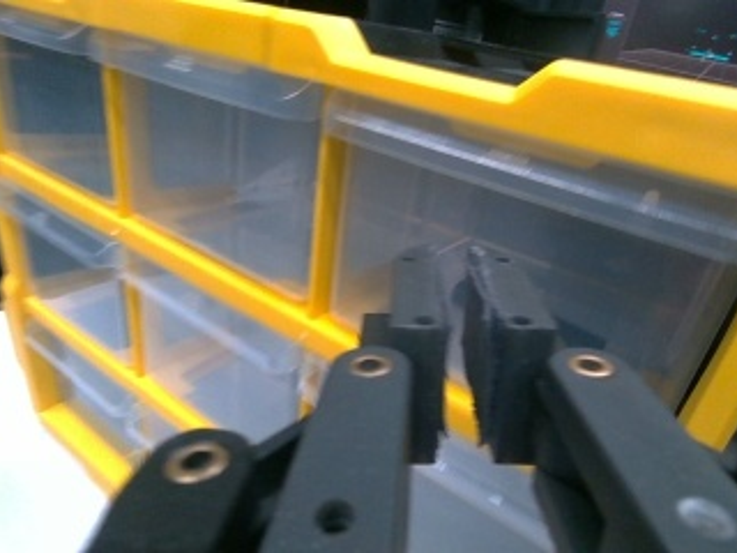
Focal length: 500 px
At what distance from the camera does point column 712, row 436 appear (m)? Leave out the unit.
0.106
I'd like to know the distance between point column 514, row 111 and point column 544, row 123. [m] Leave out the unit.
0.007
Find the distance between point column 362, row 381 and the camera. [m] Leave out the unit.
0.072
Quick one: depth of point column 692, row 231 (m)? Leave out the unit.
0.098
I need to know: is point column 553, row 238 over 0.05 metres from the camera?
Yes.
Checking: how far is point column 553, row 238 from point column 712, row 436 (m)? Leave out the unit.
0.059
